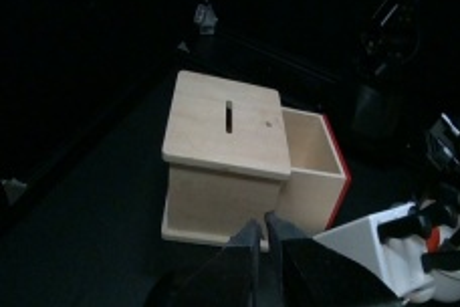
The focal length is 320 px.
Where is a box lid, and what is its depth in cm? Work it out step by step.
Position in the image: (214, 124)
Edges: (170, 115), (285, 134)
Apparent size = √((285 − 170)² + (134 − 115)²) = 117 px
Physical size ≈ 13.4 cm
Distance = focal length × physical size / apparent size = 320 × 13.4 / 117 = 36.6 cm
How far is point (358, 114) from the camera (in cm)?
57.8
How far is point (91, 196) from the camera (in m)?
0.42
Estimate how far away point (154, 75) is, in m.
0.61
